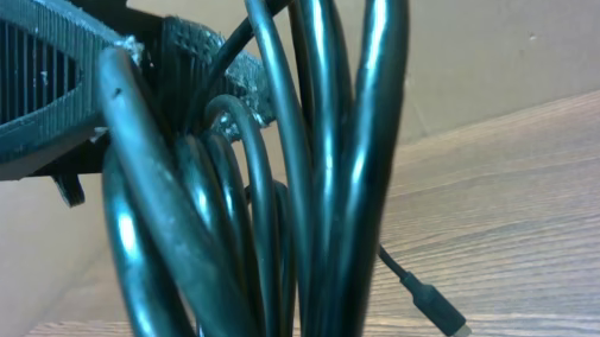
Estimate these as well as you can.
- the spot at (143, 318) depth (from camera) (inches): 2.4
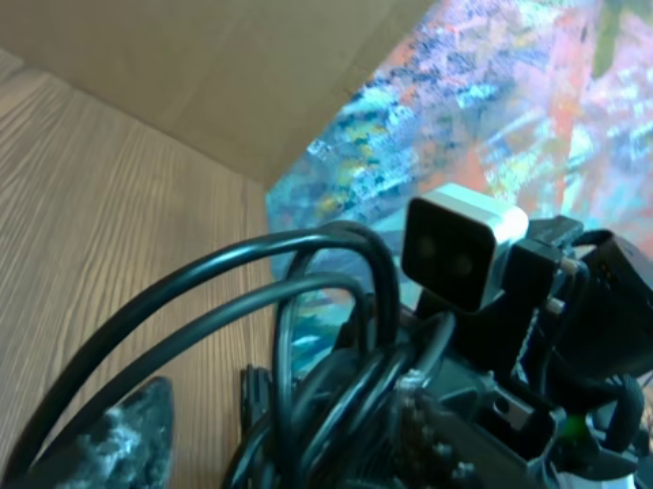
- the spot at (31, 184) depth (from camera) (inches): 19.1
